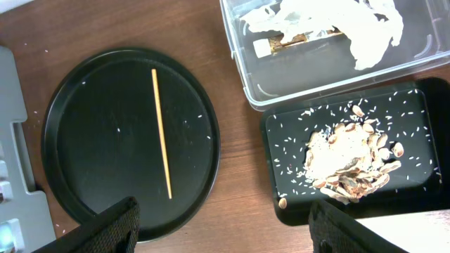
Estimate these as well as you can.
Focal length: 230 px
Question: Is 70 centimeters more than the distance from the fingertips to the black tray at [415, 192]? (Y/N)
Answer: Y

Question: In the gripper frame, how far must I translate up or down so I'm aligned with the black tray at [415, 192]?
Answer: 17.0 centimeters down

